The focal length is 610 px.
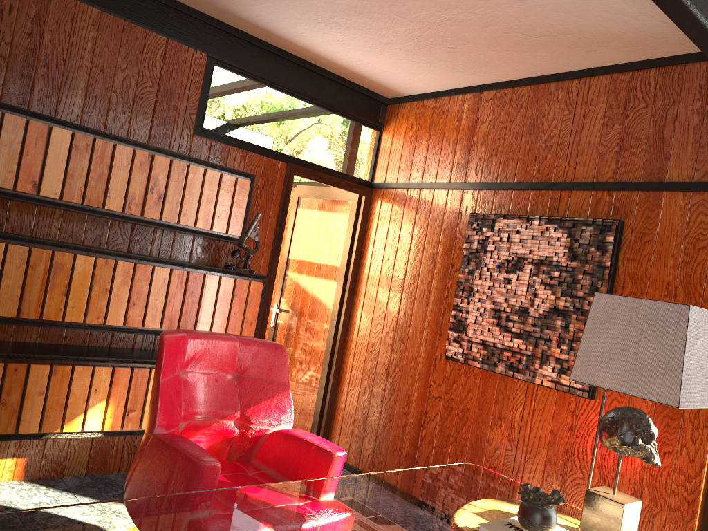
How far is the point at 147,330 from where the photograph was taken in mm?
3090

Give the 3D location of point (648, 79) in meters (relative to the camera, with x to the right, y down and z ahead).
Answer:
(1.43, -0.90, 2.99)

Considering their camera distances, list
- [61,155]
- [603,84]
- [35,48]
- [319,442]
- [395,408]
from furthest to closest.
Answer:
[395,408]
[603,84]
[35,48]
[61,155]
[319,442]

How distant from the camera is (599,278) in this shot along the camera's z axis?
295 centimetres

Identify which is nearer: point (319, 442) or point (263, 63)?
point (319, 442)

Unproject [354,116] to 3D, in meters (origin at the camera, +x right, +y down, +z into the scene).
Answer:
(0.00, -1.02, 4.20)

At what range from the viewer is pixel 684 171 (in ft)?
9.17

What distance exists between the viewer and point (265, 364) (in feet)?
8.34

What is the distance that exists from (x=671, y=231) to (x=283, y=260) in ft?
9.18

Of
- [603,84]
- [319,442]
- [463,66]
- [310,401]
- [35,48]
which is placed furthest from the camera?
[310,401]

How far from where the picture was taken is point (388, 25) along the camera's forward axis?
3121mm

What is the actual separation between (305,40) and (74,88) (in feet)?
4.21

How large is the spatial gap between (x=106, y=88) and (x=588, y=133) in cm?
249

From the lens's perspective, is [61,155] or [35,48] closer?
[61,155]

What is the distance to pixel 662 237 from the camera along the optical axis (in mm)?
2827

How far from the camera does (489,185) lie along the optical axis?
3579mm

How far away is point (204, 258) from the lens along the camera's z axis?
11.7ft

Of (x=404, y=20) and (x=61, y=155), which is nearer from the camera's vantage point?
(x=61, y=155)

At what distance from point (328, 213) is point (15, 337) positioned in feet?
7.43

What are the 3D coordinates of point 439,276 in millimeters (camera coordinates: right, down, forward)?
(527, 70, 3787)

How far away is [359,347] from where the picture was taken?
4.23 meters

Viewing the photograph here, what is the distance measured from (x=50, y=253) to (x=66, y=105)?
783mm

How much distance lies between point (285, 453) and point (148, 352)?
4.29 ft
